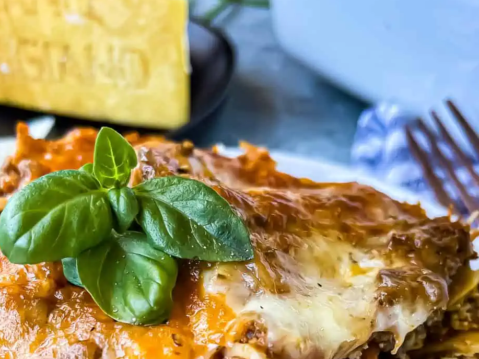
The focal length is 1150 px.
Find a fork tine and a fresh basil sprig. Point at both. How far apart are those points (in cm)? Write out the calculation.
Fork tine: pixel (478, 182), depth ≈ 36.4 cm
Fresh basil sprig: pixel (121, 230), depth ≈ 25.1 cm
Offset across the image ≈ 10.1 cm
Depth offset = 36.4 - 25.1 = 11.3 cm
Straight-line distance = sqrt(offset across the image^2 + depth offset^2) = sqrt(10.1^2 + 11.3^2) = 15.2 cm
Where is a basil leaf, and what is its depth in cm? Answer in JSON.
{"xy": [191, 220], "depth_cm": 24.8}
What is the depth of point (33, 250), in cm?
23.9
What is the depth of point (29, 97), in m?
0.437
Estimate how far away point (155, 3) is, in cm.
40.9
